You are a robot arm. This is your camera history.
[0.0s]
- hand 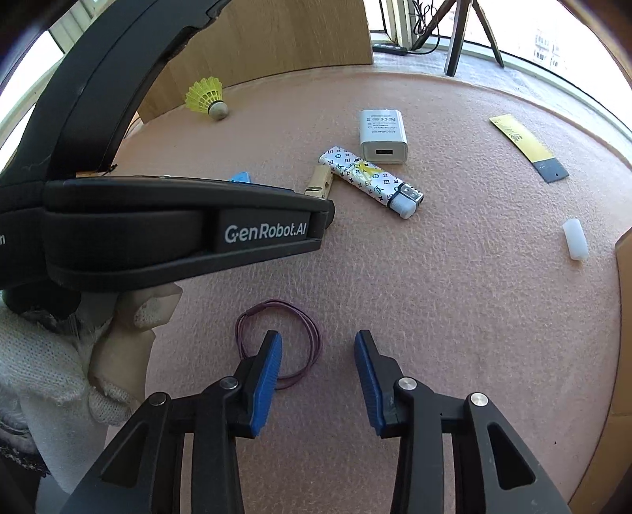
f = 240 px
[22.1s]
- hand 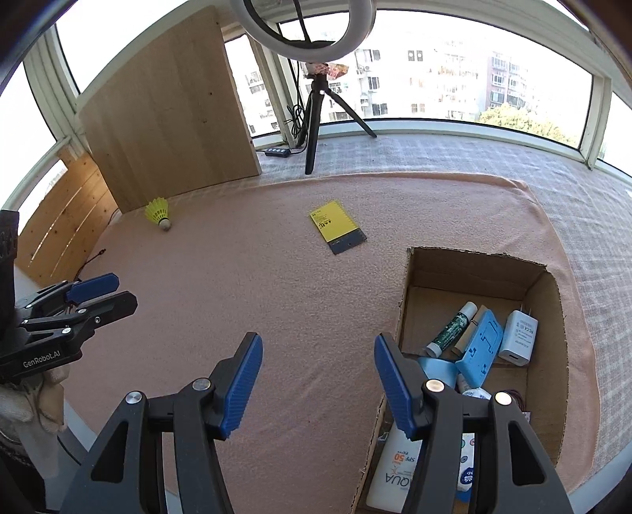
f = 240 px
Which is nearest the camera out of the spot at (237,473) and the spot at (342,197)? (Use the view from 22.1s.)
spot at (237,473)
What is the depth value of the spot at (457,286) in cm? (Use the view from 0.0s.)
12.2
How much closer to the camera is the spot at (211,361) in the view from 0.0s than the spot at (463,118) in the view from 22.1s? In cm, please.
34.6
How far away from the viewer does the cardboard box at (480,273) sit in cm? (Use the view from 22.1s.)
20.7
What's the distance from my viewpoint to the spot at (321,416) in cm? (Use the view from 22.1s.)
20.6
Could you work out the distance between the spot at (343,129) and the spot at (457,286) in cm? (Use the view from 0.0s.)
16.6
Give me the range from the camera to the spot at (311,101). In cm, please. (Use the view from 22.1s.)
36.5
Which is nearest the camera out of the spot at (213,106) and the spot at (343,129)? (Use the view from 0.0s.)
spot at (343,129)
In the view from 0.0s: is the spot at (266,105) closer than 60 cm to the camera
yes
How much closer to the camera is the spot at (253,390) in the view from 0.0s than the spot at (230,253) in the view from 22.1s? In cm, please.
27.8
